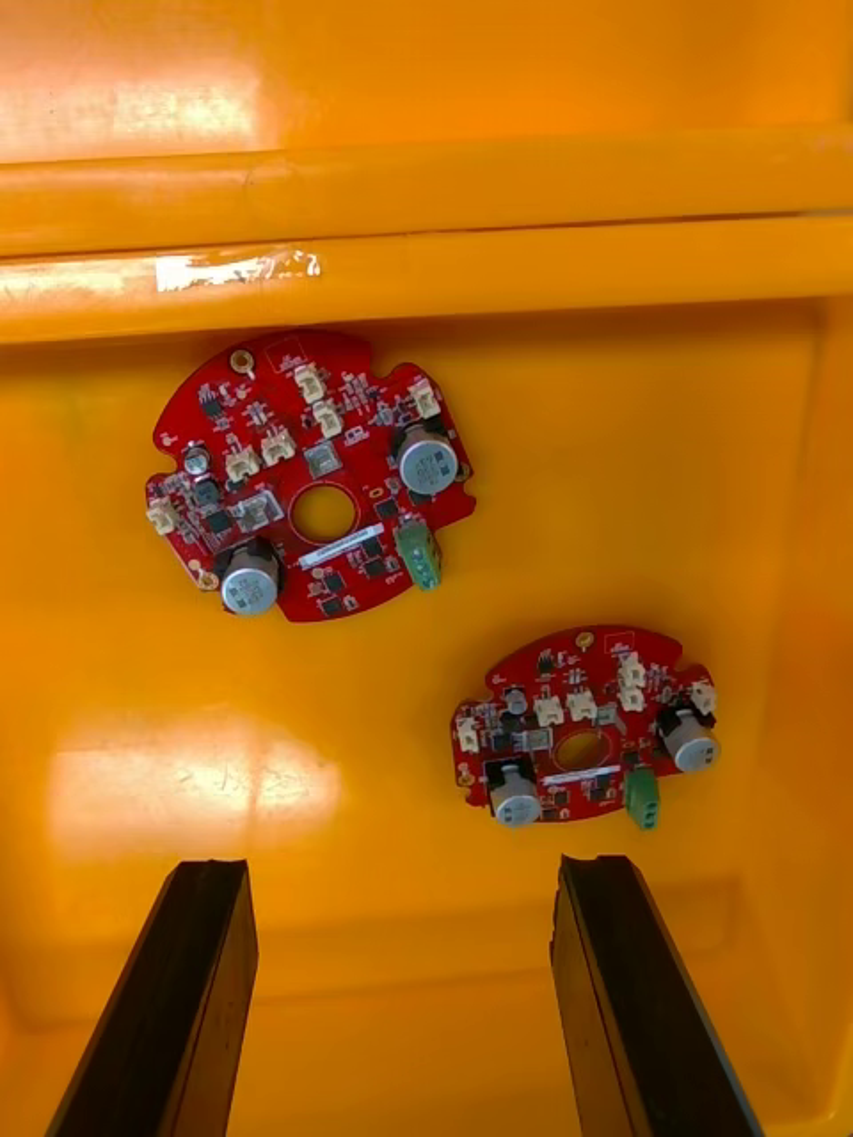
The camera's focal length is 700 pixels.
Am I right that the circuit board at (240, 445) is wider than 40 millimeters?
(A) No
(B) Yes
(B) Yes
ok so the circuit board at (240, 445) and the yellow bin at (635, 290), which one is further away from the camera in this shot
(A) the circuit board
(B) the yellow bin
(A) the circuit board
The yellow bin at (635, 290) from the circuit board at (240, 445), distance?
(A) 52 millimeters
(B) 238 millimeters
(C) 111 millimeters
(C) 111 millimeters
